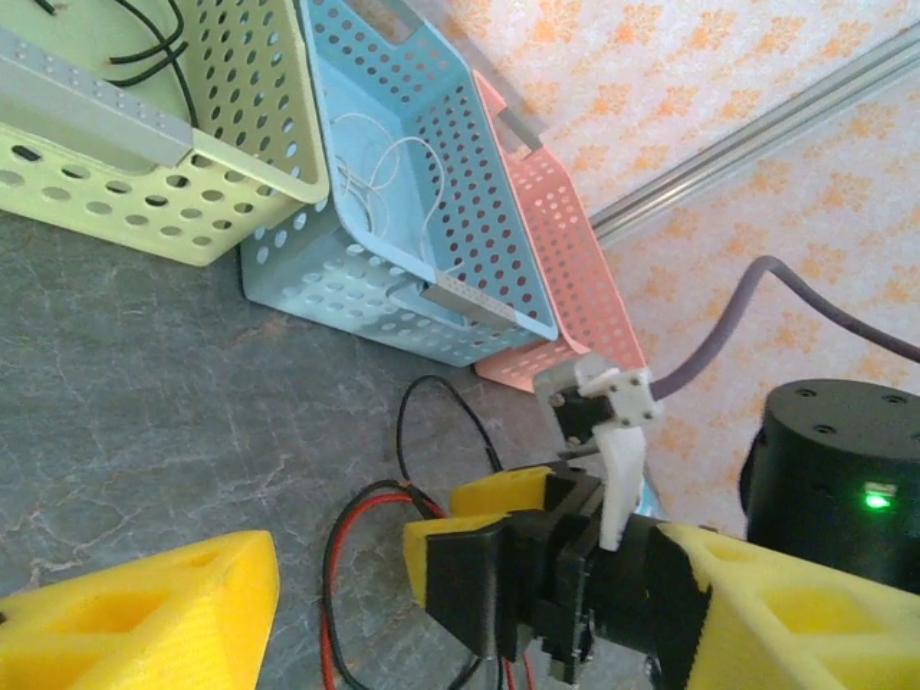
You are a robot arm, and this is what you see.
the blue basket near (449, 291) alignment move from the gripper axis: 1 cm left, 3 cm down.
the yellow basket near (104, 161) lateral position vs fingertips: 13 cm left.
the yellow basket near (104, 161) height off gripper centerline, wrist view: 4 cm up.
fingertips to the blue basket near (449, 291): 21 cm.
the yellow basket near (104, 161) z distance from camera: 20 cm.
